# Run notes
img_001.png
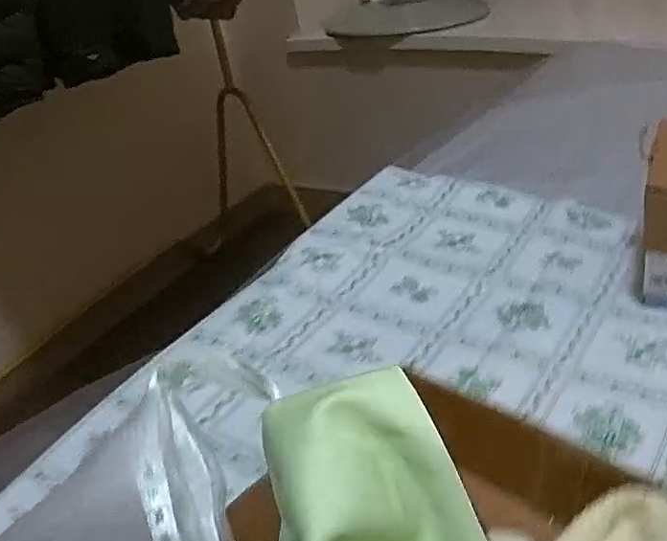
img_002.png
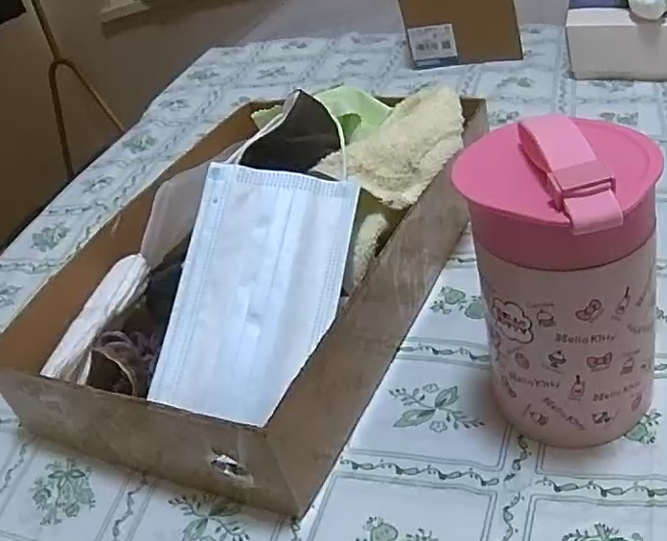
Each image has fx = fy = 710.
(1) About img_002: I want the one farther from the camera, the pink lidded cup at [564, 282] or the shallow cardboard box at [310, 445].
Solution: the shallow cardboard box
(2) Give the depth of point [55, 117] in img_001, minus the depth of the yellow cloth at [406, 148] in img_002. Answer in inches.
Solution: 38.0 inches
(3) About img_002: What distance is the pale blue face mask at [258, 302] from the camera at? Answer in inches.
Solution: around 15.6 inches
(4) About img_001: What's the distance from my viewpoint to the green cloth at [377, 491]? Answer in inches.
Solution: around 6.0 inches
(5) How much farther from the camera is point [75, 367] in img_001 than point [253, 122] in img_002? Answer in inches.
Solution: 35.4 inches
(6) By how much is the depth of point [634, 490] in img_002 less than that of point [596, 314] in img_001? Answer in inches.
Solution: 9.3 inches
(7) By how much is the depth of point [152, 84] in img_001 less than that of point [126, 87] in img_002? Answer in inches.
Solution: 16.0 inches
